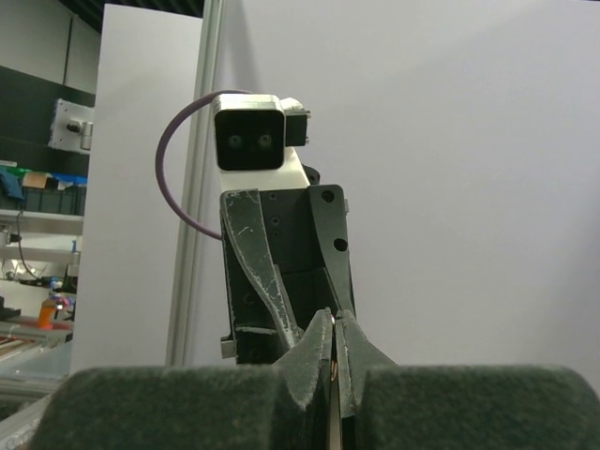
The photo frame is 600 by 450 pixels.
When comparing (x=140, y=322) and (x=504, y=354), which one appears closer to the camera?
(x=504, y=354)

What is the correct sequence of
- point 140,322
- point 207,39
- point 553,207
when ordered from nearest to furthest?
point 553,207
point 207,39
point 140,322

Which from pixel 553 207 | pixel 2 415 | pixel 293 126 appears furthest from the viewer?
pixel 2 415

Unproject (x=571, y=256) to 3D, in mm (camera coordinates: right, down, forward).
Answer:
(518, 60, 724)

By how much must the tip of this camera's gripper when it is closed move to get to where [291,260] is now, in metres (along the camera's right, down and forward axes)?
(-0.017, -0.017, 0.098)

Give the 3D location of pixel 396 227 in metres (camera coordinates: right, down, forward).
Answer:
(0.186, 0.005, 0.772)

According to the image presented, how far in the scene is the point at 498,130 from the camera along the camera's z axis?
74.4 cm

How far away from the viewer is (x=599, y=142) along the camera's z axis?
2.351ft

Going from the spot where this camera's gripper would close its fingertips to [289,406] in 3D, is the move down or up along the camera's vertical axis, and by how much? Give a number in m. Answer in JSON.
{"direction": "up", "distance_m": 0.019}

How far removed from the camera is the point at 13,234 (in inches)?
44.13

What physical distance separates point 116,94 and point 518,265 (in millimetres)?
978

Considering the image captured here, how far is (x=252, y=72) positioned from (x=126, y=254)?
0.523m

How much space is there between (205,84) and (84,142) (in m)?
0.516

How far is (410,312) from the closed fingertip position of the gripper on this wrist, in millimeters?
668

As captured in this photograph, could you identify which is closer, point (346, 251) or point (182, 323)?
point (346, 251)

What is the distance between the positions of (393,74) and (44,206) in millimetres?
3302

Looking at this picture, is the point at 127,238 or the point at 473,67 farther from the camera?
the point at 127,238

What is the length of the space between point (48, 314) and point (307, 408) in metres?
1.655

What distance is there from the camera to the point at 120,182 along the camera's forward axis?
3.316 feet

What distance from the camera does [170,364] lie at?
0.803 m

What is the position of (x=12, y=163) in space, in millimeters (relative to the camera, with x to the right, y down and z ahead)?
(-698, -149, 1060)

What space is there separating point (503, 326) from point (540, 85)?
46.6cm

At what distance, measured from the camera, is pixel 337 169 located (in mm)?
789

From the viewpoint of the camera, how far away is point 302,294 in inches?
9.45

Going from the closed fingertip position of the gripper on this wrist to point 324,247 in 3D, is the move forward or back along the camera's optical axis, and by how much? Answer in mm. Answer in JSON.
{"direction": "forward", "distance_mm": 78}

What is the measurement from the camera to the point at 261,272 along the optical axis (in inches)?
8.29

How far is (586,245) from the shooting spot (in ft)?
2.363
